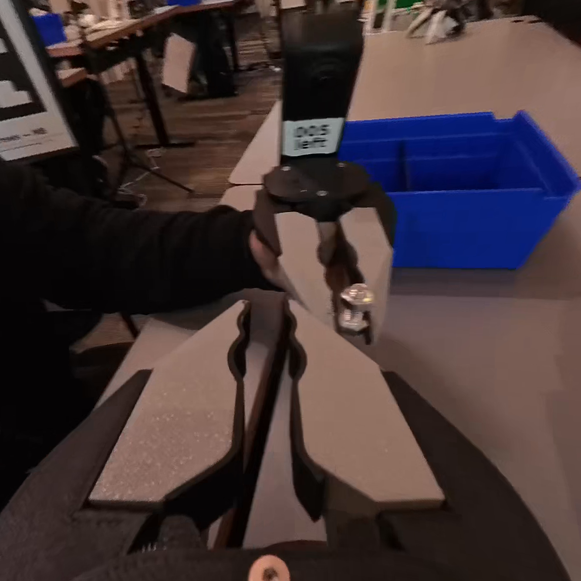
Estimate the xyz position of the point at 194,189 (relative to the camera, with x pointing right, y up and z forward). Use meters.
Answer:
(-0.659, 0.655, 2.437)

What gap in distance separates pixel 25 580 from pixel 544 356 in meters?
0.40

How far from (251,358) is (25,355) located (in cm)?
27.5

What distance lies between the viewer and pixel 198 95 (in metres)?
4.21

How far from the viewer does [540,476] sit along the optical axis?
0.26 metres

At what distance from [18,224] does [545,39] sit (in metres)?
1.45

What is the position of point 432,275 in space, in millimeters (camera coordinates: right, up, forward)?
(167, 14, 437)

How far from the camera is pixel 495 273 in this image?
16.92 inches

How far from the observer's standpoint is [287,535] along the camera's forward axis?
0.759 ft

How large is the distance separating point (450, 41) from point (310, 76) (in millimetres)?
1361

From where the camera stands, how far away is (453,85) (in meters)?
0.96

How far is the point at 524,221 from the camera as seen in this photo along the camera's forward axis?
38.1 cm

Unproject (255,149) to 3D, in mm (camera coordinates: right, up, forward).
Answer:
(-78, 289, 784)

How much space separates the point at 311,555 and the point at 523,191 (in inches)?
15.52

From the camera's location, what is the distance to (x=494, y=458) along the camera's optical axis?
0.27 meters

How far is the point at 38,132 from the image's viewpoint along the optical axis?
28.15 inches

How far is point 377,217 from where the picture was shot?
237 mm

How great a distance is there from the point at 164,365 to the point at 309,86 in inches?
7.89
